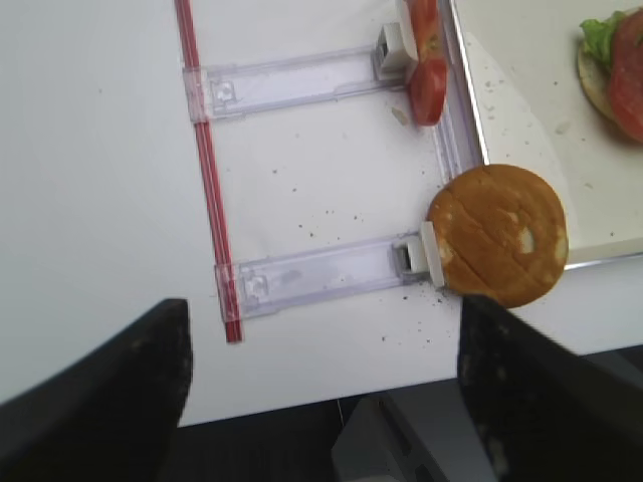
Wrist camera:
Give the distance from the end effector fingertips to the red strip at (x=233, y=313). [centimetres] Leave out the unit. 22.3
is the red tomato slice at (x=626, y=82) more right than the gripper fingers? yes
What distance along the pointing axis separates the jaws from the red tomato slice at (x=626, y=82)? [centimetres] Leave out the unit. 22.3
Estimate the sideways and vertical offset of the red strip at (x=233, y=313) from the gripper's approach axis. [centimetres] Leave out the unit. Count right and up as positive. [-5.9, -11.2]
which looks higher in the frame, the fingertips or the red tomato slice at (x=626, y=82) the red tomato slice at (x=626, y=82)
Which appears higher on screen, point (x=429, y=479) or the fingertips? the fingertips
